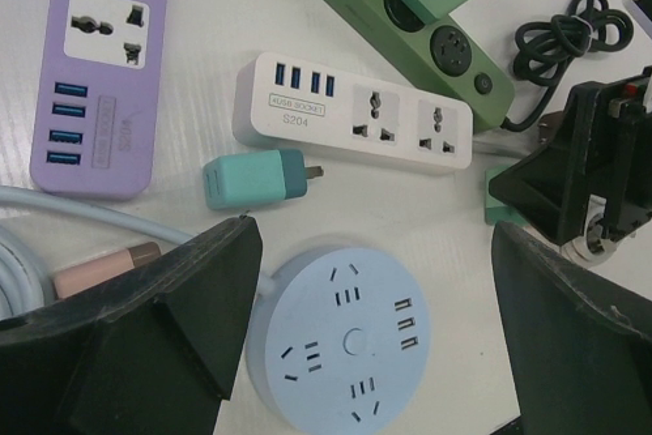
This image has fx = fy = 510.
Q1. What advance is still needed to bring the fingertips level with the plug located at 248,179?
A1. Around 76 mm to go.

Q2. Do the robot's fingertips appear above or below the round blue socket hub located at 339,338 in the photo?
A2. In the photo, the robot's fingertips are above the round blue socket hub located at 339,338.

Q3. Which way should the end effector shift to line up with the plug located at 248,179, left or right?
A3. It's left for the plug located at 248,179.

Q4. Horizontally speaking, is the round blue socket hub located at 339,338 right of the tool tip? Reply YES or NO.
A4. NO

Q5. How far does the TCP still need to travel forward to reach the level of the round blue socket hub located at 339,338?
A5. Roughly 25 mm.

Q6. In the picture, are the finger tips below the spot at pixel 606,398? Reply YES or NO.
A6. NO.

